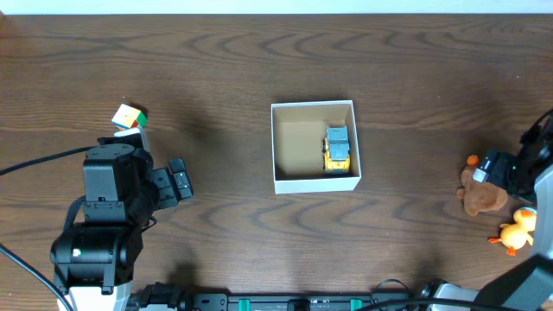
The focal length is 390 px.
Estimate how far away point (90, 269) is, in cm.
42.0
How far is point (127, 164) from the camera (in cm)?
47.9
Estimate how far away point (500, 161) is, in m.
0.73
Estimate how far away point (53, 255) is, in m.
0.44
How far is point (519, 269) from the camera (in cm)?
43.8
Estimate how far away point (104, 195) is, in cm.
46.2
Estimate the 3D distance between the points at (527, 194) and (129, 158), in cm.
67.2
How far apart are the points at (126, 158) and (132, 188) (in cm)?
4.1
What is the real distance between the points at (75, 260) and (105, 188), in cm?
8.4
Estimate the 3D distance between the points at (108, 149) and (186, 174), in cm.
14.4
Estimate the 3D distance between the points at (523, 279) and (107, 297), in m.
0.44
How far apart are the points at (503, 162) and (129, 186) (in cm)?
64.5
